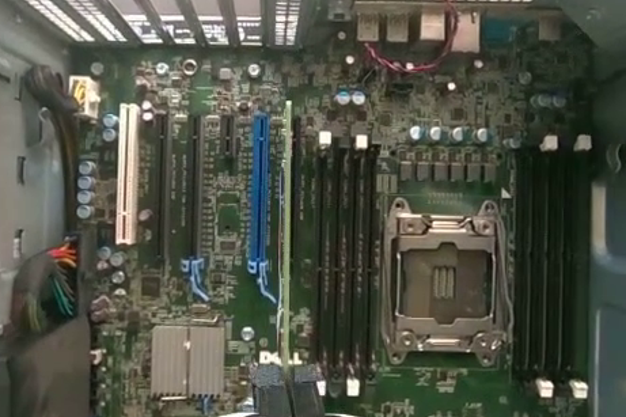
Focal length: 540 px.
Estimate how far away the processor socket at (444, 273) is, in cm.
33.0
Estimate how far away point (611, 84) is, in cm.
31.1
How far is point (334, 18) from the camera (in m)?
0.32
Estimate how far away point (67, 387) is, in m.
0.28
